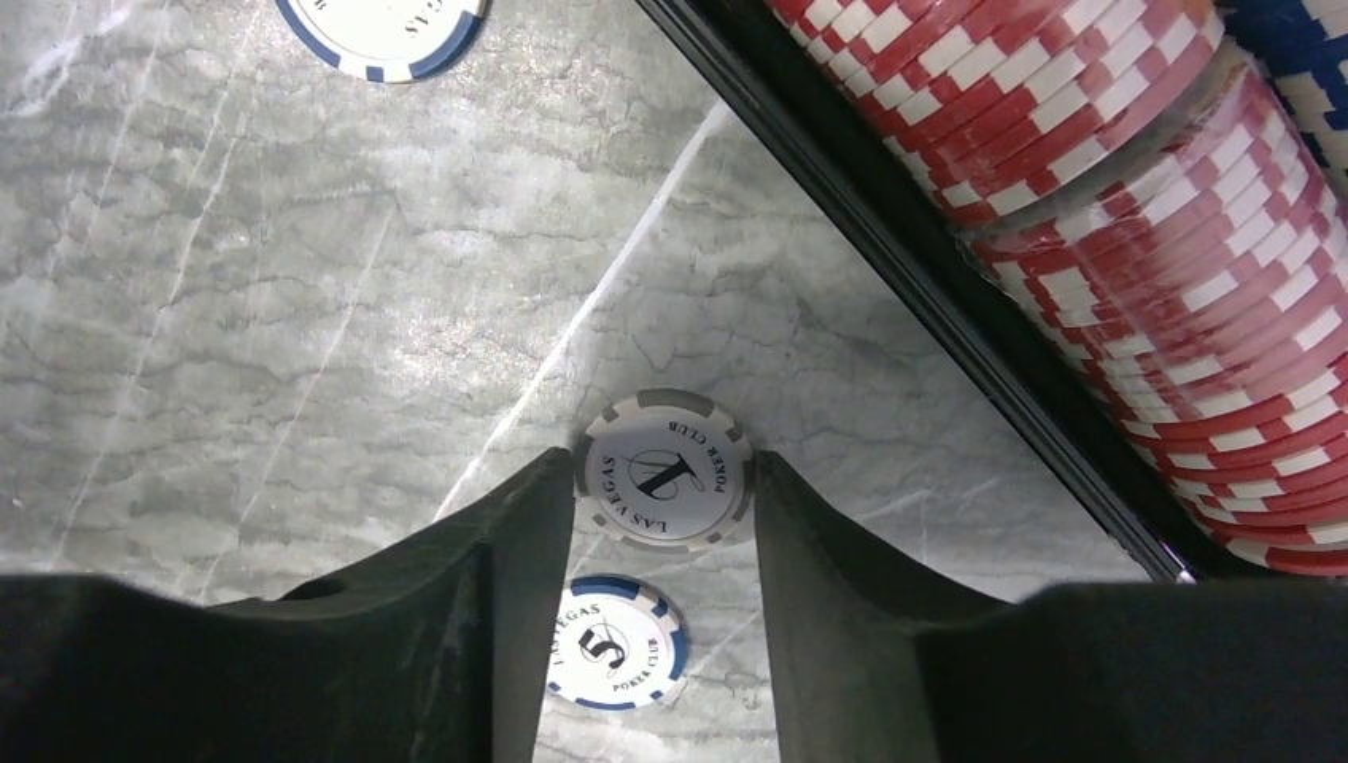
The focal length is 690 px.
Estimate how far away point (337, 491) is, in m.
0.16
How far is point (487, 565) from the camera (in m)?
0.09
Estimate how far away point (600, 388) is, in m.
0.15
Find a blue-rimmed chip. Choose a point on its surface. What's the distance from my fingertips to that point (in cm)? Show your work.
Where the fingertips would meet: at (659, 465), depth ≈ 14.9 cm
Blue-rimmed chip: at (390, 40), depth ≈ 12.4 cm
Forward = object depth − fingertip depth = 12.4 − 14.9 = -2.5 cm
Right of the fingertips ≈ -4.8 cm
Down from the fingertips ≈ -8.0 cm
Straight-line distance = √(forward² + right² + down²) = √((-2.5)² + (-4.8)² + (-8.0)²) = 9.7 cm
